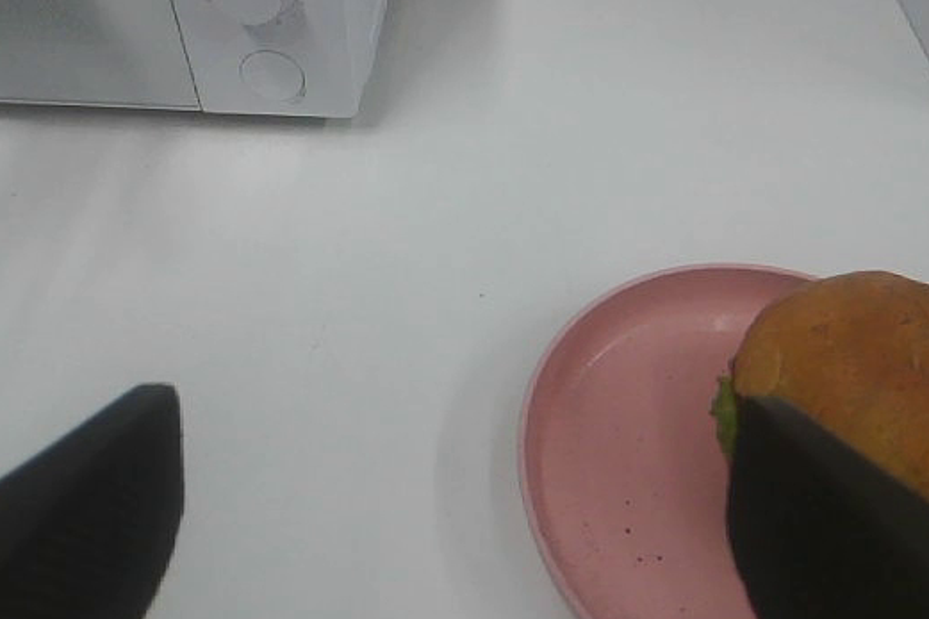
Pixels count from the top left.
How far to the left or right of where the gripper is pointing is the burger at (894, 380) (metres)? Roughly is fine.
0.14 right
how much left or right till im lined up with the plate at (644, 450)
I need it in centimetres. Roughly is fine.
8 right
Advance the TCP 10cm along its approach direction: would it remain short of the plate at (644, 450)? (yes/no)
Yes
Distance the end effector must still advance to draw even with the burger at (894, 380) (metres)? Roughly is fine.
0.15
